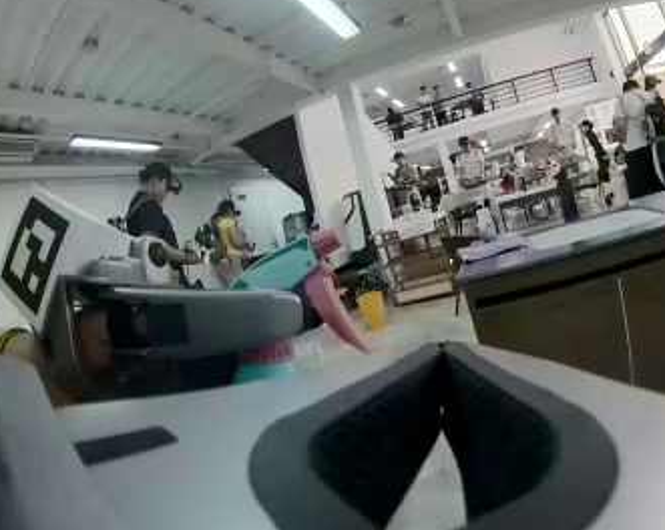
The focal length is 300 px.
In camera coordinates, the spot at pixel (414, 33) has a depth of 2.8 metres.
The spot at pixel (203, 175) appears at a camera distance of 5.5 metres.
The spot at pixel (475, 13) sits 2.4 metres from the camera.
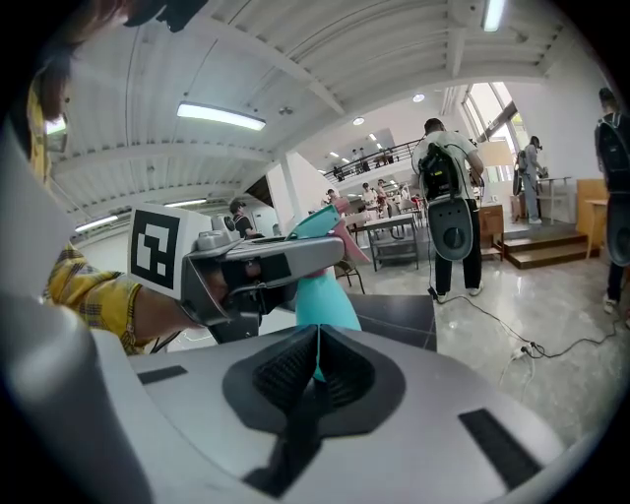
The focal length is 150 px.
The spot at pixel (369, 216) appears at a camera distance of 2.9 metres.
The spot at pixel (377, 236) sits 2.6 metres from the camera.
